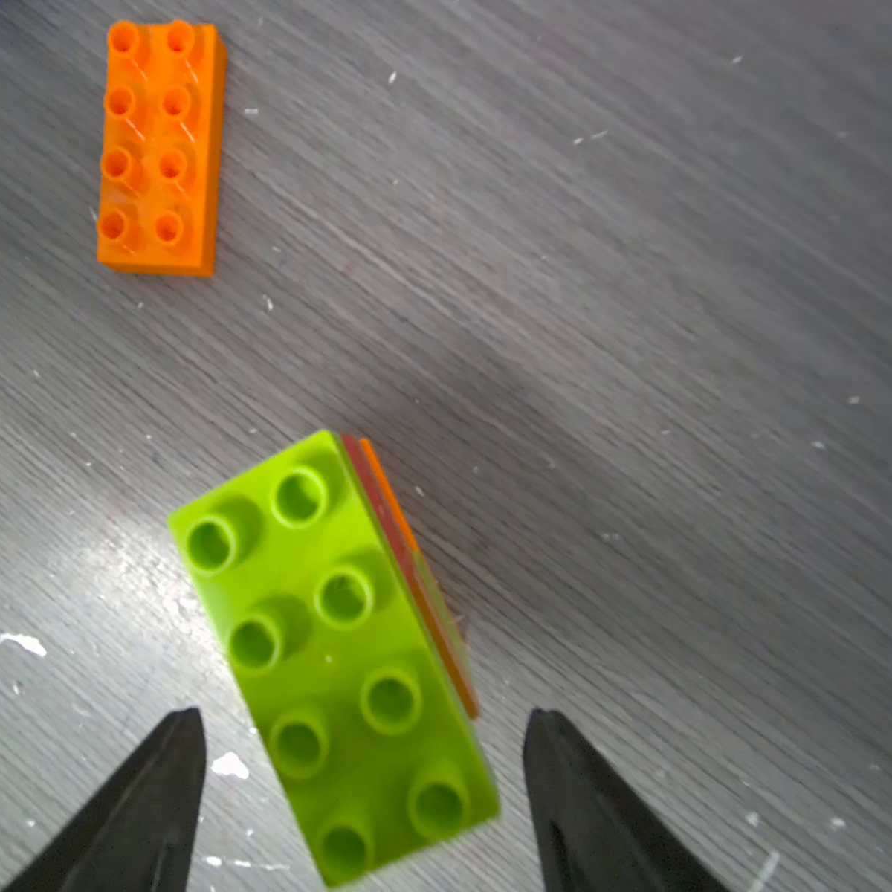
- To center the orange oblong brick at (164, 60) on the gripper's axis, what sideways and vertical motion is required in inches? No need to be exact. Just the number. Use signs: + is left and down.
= (+2, -5)
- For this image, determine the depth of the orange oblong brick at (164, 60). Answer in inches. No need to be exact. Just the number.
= 5
